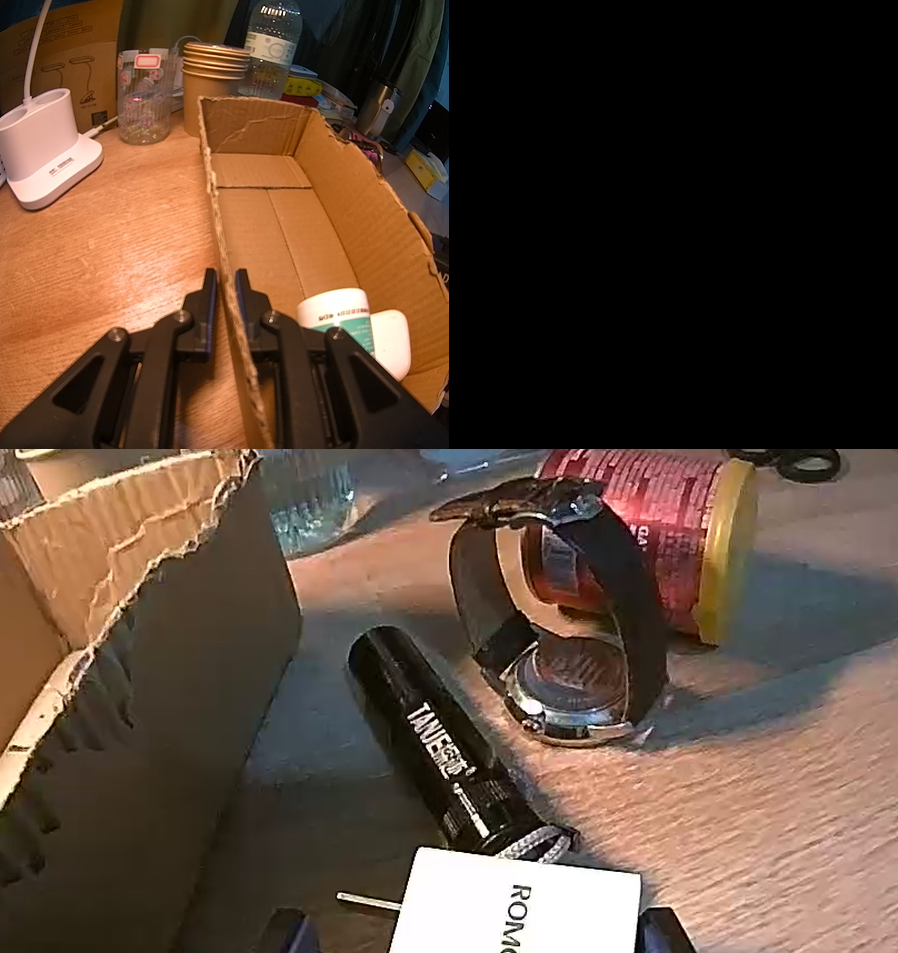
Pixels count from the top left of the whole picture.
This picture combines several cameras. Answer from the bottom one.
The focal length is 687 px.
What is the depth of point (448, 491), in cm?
30.0
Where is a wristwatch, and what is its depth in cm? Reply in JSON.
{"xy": [559, 638], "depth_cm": 19.9}
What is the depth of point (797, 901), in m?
0.140
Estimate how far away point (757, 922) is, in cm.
13.9
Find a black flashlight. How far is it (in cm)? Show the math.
Position in the image: (439, 749)
Opposite edges: (409, 790), (481, 731)
Apparent size = sqrt((481 - 409)**2 + (790 - 731)**2) = 93 px
Real size ~ 2.3 cm
Depth = focal length * real size / apparent size = 687 * 2.3 / 93 = 17.0 cm
